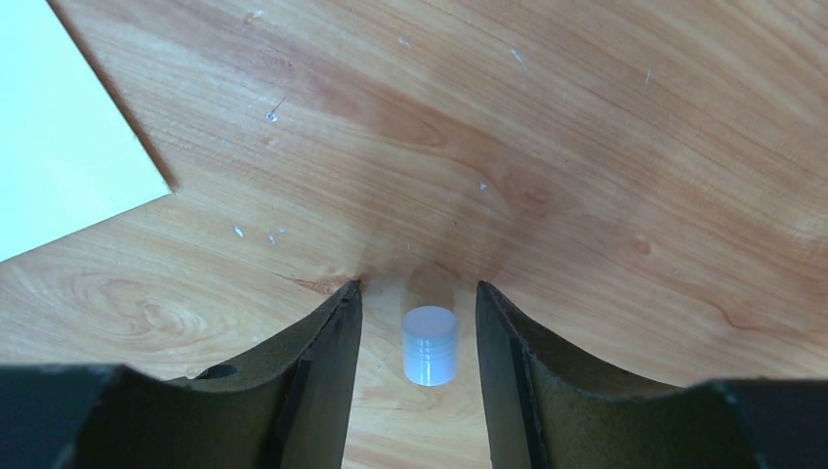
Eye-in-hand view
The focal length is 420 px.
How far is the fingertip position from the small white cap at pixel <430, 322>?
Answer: 13 mm
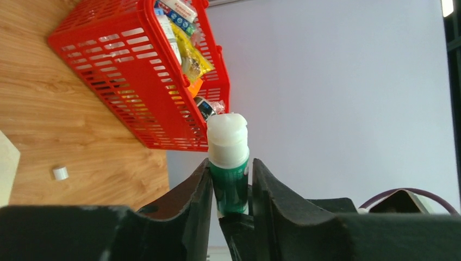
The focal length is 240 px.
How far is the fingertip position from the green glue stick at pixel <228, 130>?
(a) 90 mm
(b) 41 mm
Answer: (b)
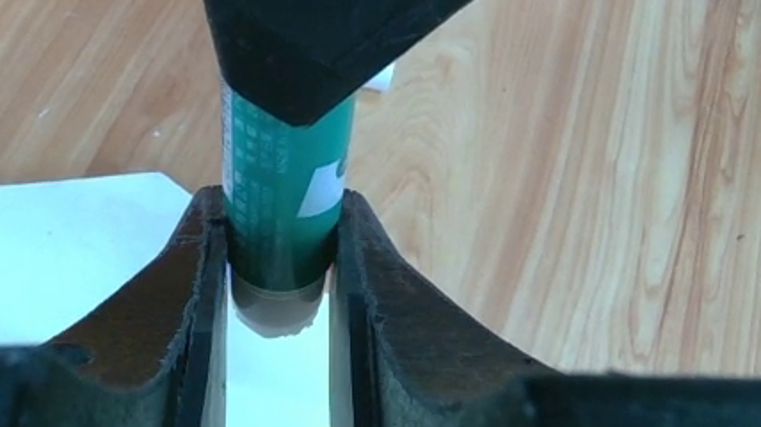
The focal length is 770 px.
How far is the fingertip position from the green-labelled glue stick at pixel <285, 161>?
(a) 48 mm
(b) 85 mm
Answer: (a)
